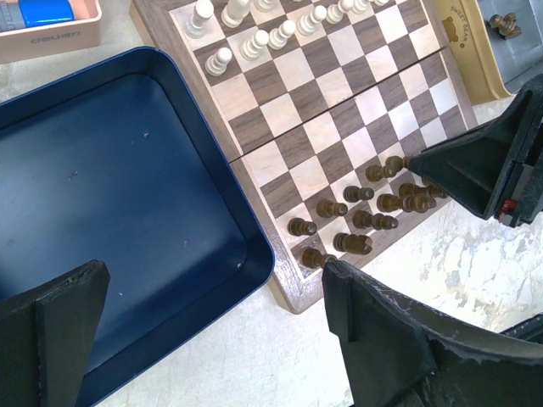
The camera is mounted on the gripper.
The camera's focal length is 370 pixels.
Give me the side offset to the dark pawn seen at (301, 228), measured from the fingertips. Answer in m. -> 0.058 to the right
